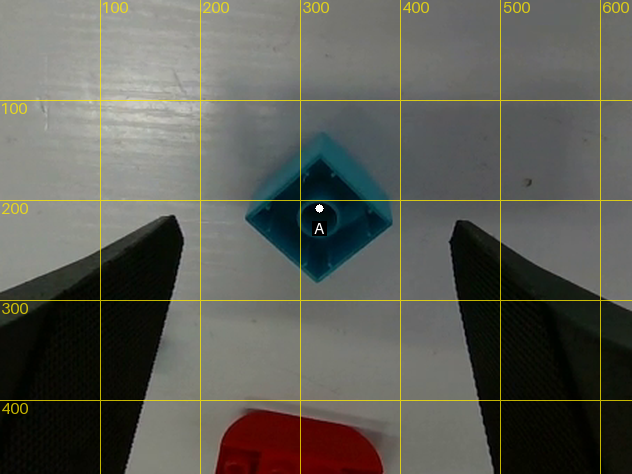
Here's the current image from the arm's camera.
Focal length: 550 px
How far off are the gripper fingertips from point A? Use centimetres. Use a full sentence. The distance separating point A from the fingertips is 2 centimeters.
